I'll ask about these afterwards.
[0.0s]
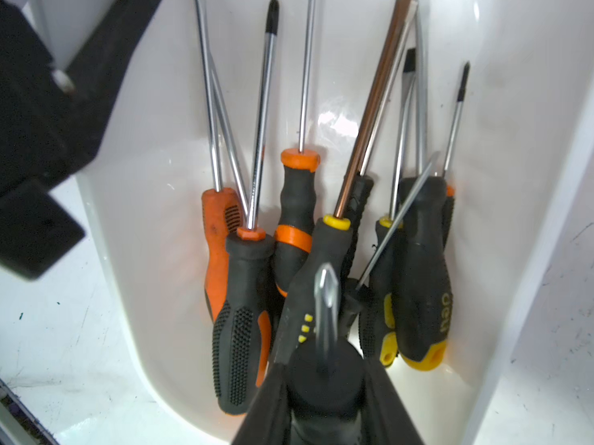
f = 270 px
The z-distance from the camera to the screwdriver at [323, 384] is seven centimetres.
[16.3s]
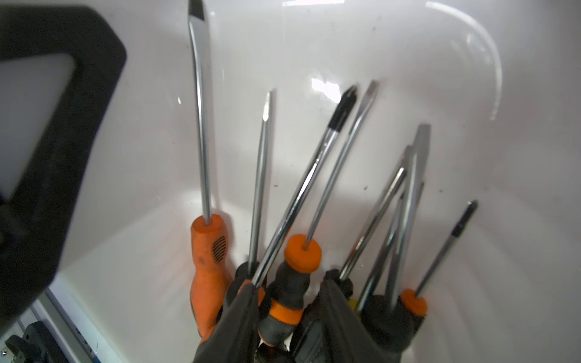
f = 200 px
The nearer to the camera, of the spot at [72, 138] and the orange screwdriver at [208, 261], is the spot at [72, 138].
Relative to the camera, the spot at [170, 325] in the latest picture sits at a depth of thirteen centimetres.
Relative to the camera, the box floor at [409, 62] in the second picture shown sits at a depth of seven centimetres.
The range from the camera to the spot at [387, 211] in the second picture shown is ten centimetres.
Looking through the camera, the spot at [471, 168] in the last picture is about eight centimetres away.
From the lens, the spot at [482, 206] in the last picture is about eight centimetres away.
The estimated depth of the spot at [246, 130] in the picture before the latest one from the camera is fifteen centimetres.
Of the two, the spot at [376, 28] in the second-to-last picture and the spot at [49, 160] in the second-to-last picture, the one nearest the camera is the spot at [49, 160] in the second-to-last picture.
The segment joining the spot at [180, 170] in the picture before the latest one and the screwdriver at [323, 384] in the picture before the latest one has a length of twelve centimetres.
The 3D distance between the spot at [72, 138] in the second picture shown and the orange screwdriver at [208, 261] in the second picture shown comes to eight centimetres.
